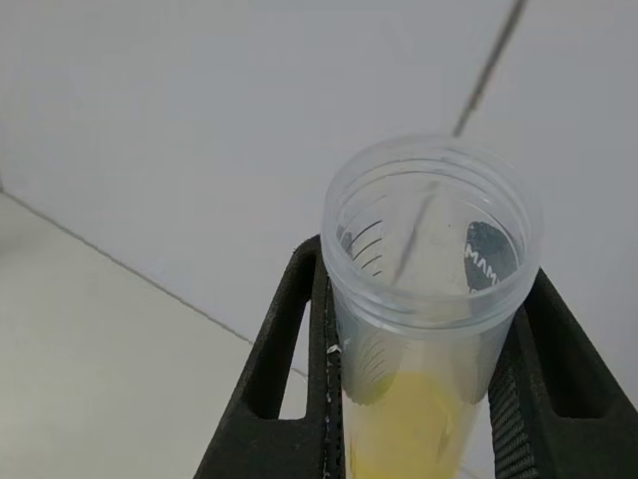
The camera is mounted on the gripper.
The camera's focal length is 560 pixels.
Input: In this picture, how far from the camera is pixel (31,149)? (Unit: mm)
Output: 521mm
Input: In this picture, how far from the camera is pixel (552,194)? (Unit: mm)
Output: 294mm
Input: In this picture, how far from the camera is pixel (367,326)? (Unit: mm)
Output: 93mm
